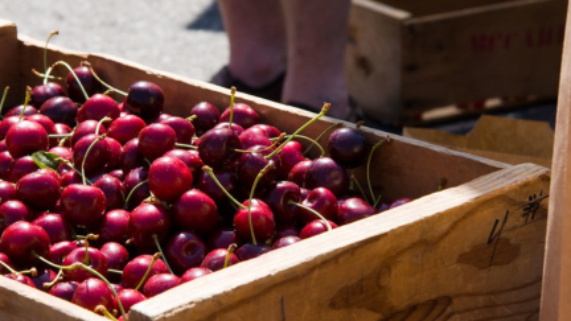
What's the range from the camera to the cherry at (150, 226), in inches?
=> 25.9 inches.
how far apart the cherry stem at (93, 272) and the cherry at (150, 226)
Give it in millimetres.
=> 51 millimetres.
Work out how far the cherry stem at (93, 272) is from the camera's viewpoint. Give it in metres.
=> 0.616 metres.
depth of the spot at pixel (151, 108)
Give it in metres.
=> 0.778 metres.
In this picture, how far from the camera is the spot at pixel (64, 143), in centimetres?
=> 78.4 centimetres.
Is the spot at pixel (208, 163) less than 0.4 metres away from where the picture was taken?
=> No.
